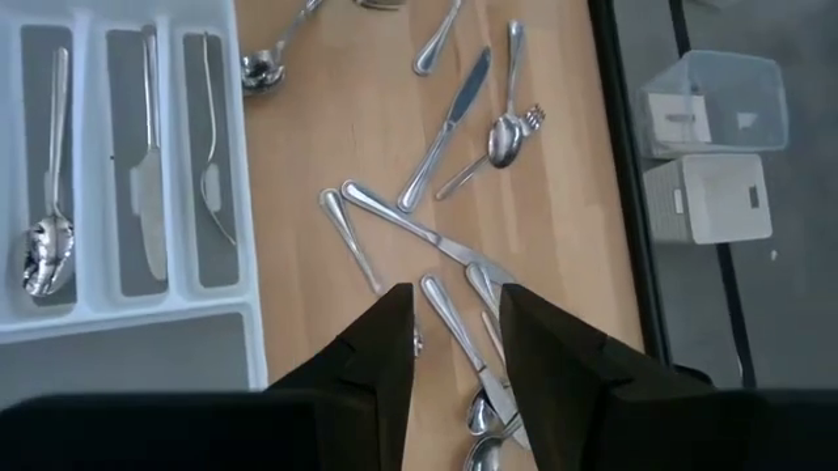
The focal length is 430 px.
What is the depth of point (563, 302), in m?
0.48
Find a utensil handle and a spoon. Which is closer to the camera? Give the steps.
Utensil handle: at (435, 292), depth ≈ 43.2 cm
Spoon: at (50, 236), depth ≈ 32.3 cm
Depths: 32.3 < 43.2
Closer: spoon
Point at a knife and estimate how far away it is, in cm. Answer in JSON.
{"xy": [420, 178], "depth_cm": 44.1}
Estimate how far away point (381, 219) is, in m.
0.43
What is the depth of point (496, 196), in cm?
46.9
